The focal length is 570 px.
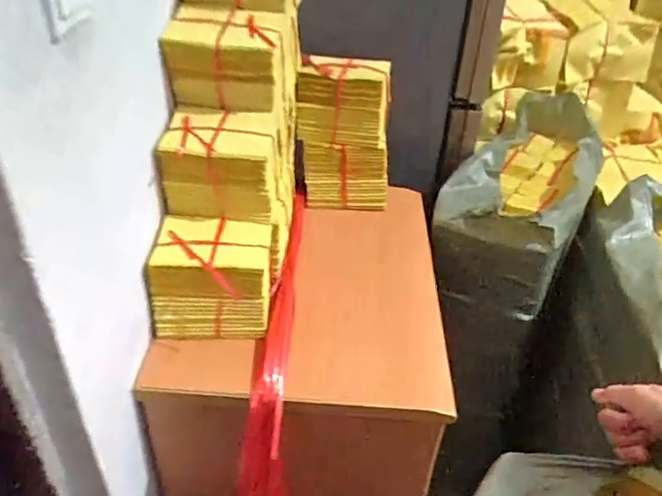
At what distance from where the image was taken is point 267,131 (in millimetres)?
844

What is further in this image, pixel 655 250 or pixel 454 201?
pixel 454 201

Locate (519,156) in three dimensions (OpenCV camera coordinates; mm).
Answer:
(416, -203, 1262)

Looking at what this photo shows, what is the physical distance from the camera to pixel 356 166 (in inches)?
43.40

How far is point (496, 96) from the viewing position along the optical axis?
4.527 feet

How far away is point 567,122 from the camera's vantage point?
1345 mm

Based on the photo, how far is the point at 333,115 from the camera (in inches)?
41.63

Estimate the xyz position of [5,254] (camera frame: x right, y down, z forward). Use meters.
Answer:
(-0.289, 0.006, 0.508)

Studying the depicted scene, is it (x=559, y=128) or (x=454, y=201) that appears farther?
(x=559, y=128)

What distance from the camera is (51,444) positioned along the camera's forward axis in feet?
2.086

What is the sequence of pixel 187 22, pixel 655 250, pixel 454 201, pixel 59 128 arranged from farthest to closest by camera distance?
pixel 454 201, pixel 655 250, pixel 187 22, pixel 59 128

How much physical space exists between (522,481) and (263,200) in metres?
0.511

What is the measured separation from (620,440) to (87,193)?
723 mm

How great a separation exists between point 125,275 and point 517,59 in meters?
1.016

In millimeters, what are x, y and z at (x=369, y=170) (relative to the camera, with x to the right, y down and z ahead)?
(74, -149, 1101)

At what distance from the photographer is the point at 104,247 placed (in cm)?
88.9

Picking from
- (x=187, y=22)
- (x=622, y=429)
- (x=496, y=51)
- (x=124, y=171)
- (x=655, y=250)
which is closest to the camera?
(x=622, y=429)

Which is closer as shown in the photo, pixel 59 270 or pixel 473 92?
pixel 59 270

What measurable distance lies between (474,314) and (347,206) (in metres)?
0.339

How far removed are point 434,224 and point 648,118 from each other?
2.740ft

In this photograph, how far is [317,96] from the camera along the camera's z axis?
1045mm

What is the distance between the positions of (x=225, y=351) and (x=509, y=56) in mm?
973

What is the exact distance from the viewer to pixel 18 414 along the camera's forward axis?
0.588 m
